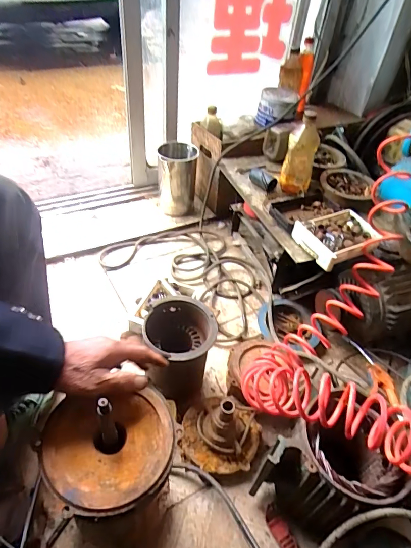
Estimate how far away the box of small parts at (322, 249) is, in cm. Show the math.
Endpoints: (291, 234), (381, 237)
Physical size ~ 20.9 cm
Apparent size = sqrt((381 - 291)**2 + (237 - 234)**2) = 90 px
Focal length ~ 370 px
Depth = focal length * physical size / apparent size = 370 * 20.9 / 90 = 85.9 cm
